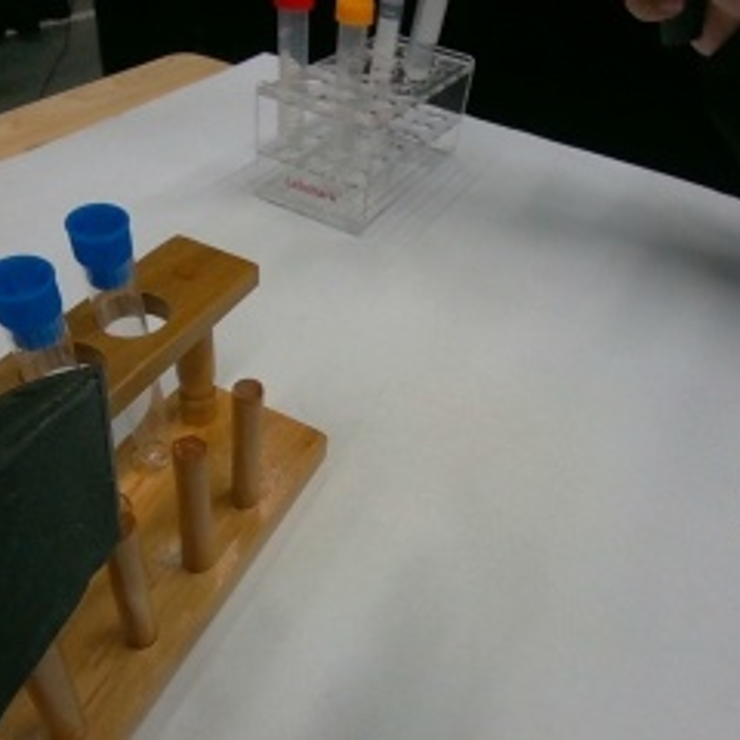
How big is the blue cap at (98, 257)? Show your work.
True size ≈ 2.2 cm
Edges: (98, 205), (98, 288)
Size in pixels = 288 − 205 = 83 px
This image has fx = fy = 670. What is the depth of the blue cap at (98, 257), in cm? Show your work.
Depth = focal length × true size / size in pixels = 670 × 2.2 / 83 = 17.8 cm
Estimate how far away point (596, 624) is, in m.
0.24
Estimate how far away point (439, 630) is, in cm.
23.3
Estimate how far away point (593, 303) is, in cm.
39.3
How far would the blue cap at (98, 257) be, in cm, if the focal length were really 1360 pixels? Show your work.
Depth = focal length × true size / size in pixels = 1360 × 2.2 / 83 = 36.0 cm
